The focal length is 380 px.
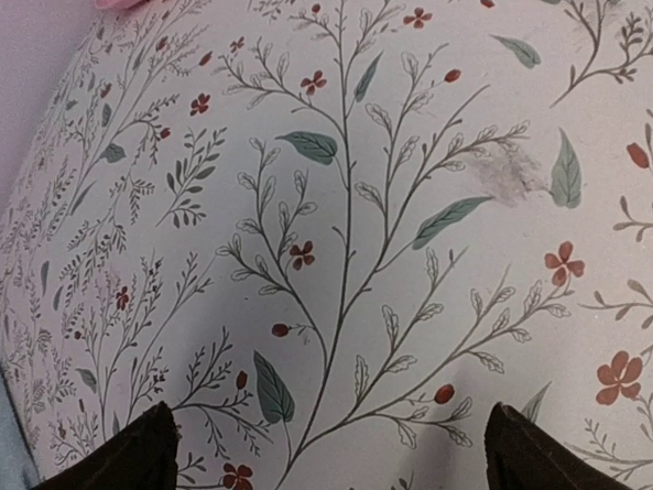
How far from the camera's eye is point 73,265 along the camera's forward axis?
242 mm

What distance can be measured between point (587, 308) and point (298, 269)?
11.4cm

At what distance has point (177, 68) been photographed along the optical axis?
234 mm

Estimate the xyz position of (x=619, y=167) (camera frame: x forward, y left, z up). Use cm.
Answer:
(10.9, -10.9, 2.9)

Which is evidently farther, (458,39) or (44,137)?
(44,137)

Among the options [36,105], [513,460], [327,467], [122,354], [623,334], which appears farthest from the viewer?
[36,105]

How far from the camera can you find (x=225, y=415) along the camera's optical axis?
0.519 ft

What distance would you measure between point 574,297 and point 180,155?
0.693 ft

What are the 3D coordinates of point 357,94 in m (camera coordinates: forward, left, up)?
(0.164, -0.014, 0.070)

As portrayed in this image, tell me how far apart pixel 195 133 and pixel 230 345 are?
0.123m

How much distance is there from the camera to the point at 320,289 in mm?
151

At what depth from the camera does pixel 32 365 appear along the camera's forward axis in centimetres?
25.4

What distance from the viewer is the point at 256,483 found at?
144 millimetres

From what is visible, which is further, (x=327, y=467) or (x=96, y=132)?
(x=96, y=132)

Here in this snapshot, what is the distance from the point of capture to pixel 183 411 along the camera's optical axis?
16.9cm

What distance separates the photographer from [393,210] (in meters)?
0.145

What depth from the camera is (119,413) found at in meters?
0.190

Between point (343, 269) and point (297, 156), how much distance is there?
5.8cm

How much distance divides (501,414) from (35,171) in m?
0.457

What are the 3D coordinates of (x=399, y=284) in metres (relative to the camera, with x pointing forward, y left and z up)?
(0.138, -0.027, -0.015)

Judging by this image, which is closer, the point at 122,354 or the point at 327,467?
the point at 327,467

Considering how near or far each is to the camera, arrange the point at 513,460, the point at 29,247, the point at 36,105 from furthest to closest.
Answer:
the point at 36,105, the point at 29,247, the point at 513,460

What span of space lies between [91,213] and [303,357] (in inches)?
7.96
